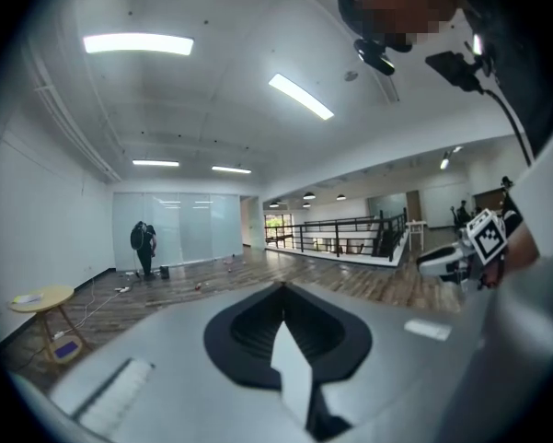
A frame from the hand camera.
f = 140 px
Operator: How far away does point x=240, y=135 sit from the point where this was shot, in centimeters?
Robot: The camera is 316.8 centimeters from point x=240, y=135.
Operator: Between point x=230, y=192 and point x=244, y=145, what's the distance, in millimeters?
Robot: Around 1584 millimeters, point to point.
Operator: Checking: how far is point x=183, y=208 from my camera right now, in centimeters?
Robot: Somewhere near 358.1 centimeters.
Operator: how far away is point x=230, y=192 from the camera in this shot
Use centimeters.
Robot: Close to 441.3 centimeters.
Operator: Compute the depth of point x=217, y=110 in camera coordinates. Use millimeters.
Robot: Roughly 2219 millimeters from the viewpoint.
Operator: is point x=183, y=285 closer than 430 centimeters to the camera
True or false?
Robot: True.
